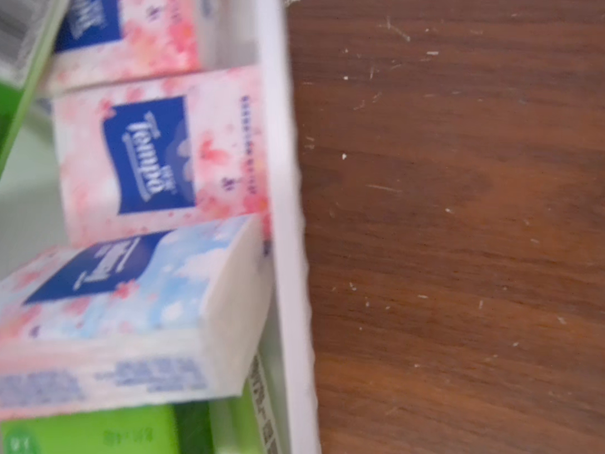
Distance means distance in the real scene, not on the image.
What is the direct line distance between the spot at pixel (167, 33) and the spot at pixel (547, 14)?

13.2 cm

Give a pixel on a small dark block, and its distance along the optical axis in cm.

no small dark block in this image

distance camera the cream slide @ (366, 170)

no cream slide in view

depth from camera for the pocket tissues @ (157, 159)

10.9 cm

Along the viewing direction, how far away is the spot at pixel (450, 244)?

13.8 cm

